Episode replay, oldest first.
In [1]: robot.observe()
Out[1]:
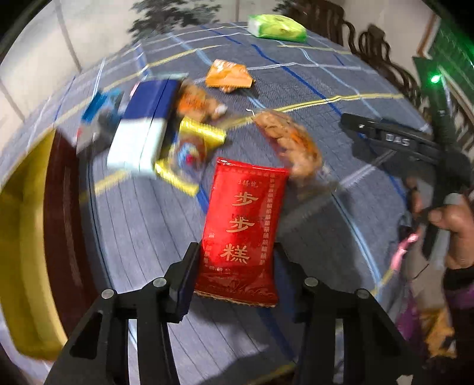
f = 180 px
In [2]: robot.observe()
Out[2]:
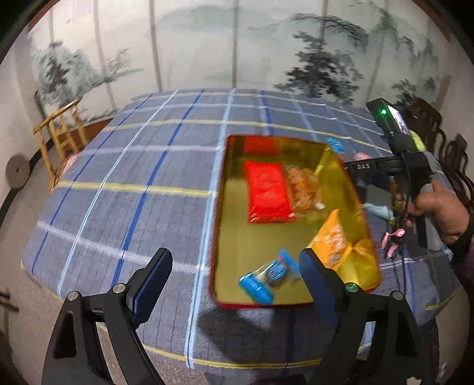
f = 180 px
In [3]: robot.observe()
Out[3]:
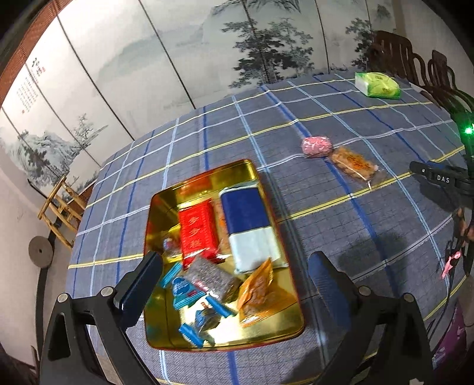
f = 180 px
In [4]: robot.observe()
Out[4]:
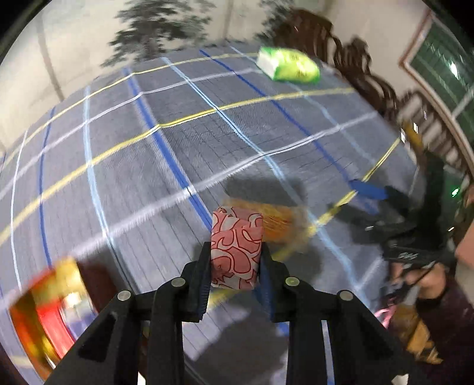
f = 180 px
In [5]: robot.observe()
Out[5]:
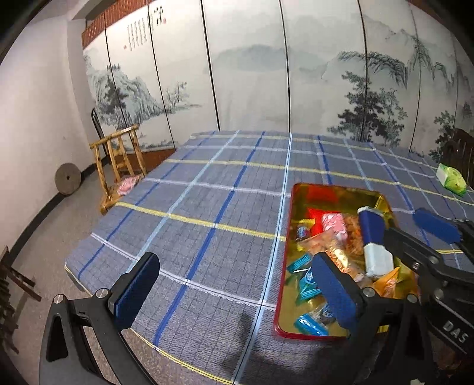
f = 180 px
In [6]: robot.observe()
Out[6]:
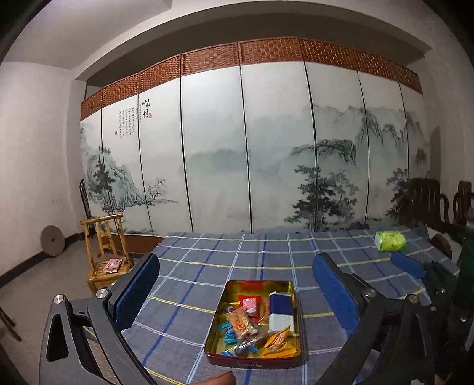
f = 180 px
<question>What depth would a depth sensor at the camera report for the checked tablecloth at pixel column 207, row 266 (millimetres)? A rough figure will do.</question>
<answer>611mm</answer>
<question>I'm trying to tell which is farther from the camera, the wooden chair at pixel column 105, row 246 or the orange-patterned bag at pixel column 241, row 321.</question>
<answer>the wooden chair</answer>
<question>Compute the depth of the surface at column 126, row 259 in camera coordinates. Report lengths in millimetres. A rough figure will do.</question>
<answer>1234mm</answer>
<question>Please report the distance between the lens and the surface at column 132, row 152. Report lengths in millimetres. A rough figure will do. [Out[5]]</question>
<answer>1664mm</answer>
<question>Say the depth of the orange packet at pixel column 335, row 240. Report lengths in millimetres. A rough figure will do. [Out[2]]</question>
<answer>175mm</answer>
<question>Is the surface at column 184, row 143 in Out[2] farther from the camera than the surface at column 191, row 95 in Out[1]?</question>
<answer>yes</answer>
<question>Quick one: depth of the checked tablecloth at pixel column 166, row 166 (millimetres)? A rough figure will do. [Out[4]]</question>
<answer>200mm</answer>
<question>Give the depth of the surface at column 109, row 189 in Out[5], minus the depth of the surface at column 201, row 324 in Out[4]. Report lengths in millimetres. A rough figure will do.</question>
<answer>972mm</answer>
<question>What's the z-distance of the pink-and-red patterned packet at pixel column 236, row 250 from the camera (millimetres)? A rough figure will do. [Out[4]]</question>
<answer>101mm</answer>
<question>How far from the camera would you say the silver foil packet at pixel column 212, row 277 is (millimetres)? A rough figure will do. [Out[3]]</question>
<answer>194mm</answer>
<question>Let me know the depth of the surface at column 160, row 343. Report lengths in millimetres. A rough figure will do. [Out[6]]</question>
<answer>286mm</answer>
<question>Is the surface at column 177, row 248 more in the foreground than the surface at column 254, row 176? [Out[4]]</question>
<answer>yes</answer>
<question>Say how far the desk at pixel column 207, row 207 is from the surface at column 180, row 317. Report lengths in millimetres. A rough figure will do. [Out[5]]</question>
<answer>206mm</answer>
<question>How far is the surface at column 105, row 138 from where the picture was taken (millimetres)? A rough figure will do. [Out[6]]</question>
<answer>1466mm</answer>
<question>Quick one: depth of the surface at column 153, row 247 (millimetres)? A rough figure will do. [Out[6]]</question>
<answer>1677mm</answer>
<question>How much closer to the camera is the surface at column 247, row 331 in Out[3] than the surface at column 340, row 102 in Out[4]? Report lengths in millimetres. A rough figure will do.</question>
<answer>187mm</answer>
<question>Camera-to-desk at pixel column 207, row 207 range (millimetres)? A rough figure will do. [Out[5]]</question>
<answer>343mm</answer>
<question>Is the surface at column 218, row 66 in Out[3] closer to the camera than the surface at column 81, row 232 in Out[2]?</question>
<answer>no</answer>
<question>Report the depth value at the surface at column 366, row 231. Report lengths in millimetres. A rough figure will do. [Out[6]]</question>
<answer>732mm</answer>
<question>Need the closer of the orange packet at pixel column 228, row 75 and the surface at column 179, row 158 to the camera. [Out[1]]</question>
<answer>the surface at column 179, row 158</answer>
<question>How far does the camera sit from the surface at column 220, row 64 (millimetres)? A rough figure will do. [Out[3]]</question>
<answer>825mm</answer>
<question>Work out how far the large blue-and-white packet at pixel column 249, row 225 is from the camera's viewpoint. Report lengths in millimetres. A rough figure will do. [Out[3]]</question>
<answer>217mm</answer>
